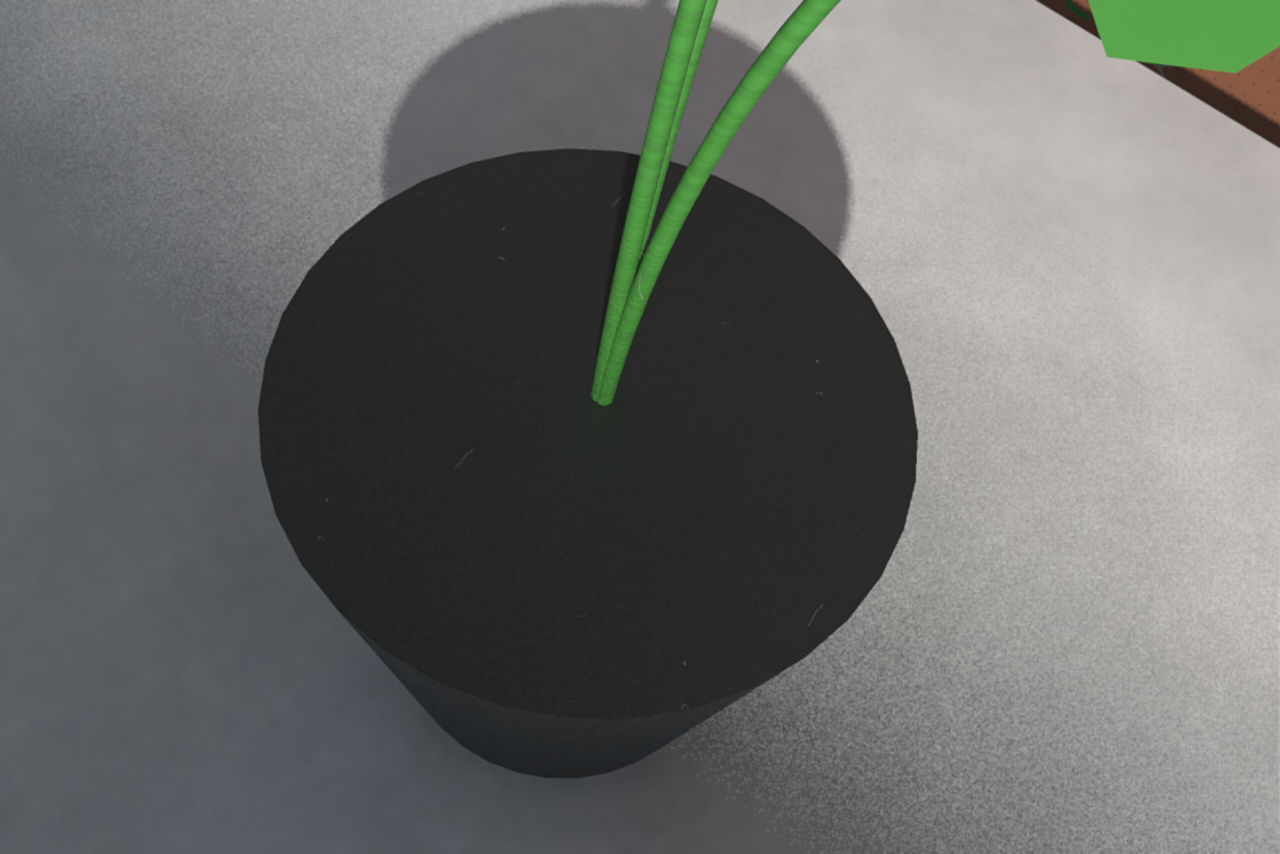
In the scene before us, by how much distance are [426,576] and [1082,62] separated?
0.414 metres

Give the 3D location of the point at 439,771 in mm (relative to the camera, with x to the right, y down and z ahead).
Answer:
(-57, 98, 357)

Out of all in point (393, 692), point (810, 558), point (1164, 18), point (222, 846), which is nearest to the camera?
point (1164, 18)

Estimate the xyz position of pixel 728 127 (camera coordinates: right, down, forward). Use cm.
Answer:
(1.4, -4.7, 19.7)

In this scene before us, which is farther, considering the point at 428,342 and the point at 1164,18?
the point at 428,342

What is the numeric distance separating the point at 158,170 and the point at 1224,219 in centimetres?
41.1

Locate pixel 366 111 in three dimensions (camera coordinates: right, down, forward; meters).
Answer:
(-0.105, -0.121, 0.478)

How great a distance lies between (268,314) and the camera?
42.7cm

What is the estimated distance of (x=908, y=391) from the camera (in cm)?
28.3

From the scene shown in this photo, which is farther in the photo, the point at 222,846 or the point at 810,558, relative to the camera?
the point at 222,846

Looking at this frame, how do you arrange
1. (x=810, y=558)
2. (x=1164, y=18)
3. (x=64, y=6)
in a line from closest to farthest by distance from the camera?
(x=1164, y=18), (x=810, y=558), (x=64, y=6)

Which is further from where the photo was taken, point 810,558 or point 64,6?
point 64,6

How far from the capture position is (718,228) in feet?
0.987

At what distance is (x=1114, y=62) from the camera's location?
53.8 centimetres

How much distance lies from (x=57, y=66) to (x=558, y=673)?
35.9 centimetres

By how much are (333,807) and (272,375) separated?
143mm

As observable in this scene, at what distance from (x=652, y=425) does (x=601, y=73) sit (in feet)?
0.888

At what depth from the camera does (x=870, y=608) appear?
39.7cm

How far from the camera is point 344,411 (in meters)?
0.265

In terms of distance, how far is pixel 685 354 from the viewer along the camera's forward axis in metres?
0.281

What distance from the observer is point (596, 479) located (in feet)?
0.863

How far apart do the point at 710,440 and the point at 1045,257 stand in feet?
0.850

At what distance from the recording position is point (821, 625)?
0.252 meters
